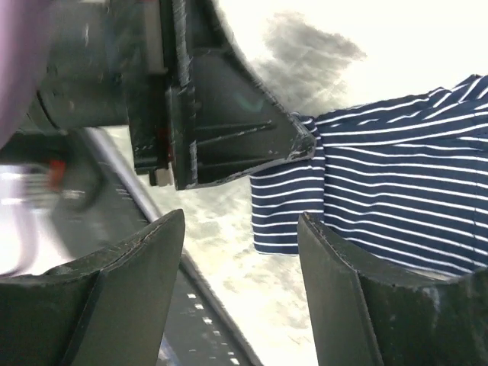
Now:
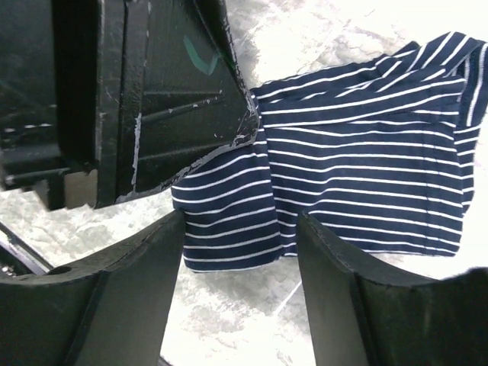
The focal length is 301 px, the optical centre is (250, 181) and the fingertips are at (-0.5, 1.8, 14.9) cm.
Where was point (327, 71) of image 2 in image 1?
[385, 102]
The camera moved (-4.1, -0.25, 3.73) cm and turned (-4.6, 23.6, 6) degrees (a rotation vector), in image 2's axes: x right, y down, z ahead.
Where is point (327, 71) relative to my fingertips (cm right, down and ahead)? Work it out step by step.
Match in image 1: (385, 102)
Lens distortion: small
Corrected for the turn = (385, 102) rotated by (4.6, -23.6, -6) degrees = (245, 76)
Parallax in x = 245 - 327 = -82 px
Pixels from centre = 245 - 250 = -5 px
Depth = (focal length · move right - pixels from centre · move ahead) / parallax = (301 · (-4.1) - (-5) · 3.73) / (-82) = (-1234.1 - (-18.65)) / (-82) = -1215.45 / (-82) = 14.8 cm
Right of the camera = (x - centre x) · depth / focal length = (327 - 250) · 14.8 / 301 = 3.8 cm
Down from the camera = (y - centre y) · depth / focal length = (71 - 181) · 14.8 / 301 = -5.4 cm
Offset = (right, down, depth) - fingertips = (3.8, -5.4, 14.8) - (-0.5, 1.8, 14.9) = (4.3, -7.2, -0.1) cm
Would the fingertips close on that exact spot? no
